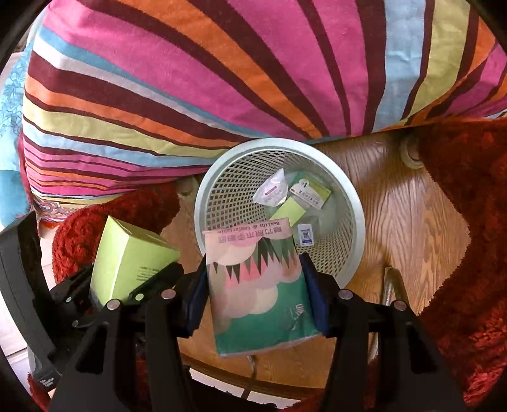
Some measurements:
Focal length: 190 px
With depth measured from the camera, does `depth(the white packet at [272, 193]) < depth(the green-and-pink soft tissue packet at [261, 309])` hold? No.
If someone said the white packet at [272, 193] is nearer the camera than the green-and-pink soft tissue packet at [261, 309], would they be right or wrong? Wrong.
